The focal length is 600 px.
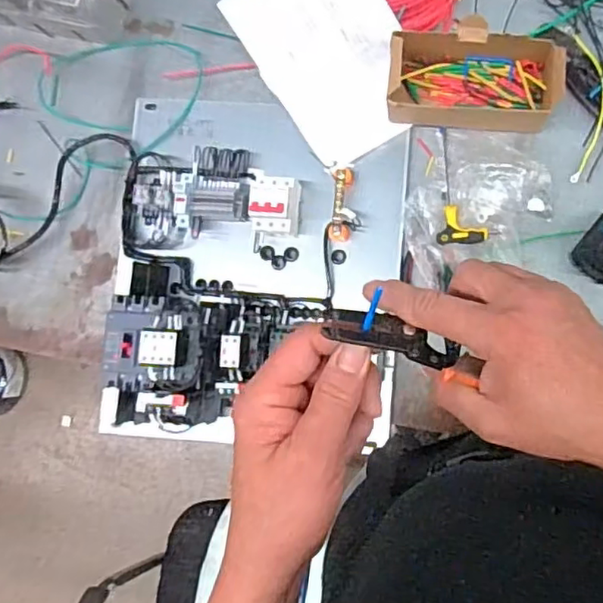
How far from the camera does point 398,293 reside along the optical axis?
33.7 cm

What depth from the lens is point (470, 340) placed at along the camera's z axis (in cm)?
30.9

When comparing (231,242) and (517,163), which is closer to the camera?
(517,163)

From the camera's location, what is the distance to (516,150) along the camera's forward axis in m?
0.80

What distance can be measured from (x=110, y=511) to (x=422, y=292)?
151.6 centimetres

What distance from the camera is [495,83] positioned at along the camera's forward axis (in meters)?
0.82

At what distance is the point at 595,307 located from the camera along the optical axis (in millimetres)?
770

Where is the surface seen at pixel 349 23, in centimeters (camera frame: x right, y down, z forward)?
(7.3, -40.3, 85.4)

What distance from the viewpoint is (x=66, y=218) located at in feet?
3.26

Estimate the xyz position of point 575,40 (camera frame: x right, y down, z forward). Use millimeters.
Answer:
(403, -387, 807)

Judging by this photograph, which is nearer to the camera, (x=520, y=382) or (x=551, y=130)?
(x=520, y=382)

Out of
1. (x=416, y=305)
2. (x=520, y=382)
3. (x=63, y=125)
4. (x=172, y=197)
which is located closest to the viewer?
(x=520, y=382)

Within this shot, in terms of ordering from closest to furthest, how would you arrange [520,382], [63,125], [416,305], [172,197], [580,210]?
[520,382] → [416,305] → [580,210] → [172,197] → [63,125]

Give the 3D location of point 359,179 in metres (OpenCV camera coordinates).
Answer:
(0.090, -0.181, 0.880)

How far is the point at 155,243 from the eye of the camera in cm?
92.9

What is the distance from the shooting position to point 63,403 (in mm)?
1643

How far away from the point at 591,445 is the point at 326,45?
0.75m

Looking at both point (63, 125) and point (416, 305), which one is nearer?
point (416, 305)

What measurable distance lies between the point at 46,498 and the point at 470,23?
4.848 ft

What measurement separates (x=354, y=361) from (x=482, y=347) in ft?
0.23

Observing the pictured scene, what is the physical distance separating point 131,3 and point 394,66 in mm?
461

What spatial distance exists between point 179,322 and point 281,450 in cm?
49.9

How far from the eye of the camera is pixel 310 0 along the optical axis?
845mm
